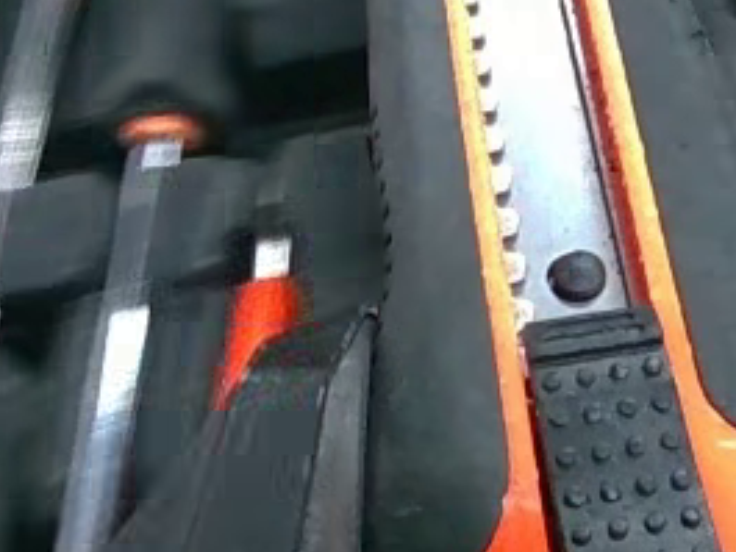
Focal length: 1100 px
The point at [423, 386] lies at roughly 9.4 cm from the camera.
The point at [184, 117] sits 16.5 cm from the camera.
The point at [529, 378] is at a depth of 9.4 cm.
Of the point at [265, 309] and the point at [559, 331], the lower depth value goes to the point at [559, 331].
Seen from the camera, the point at [445, 151] lies at a depth of 11.3 cm.
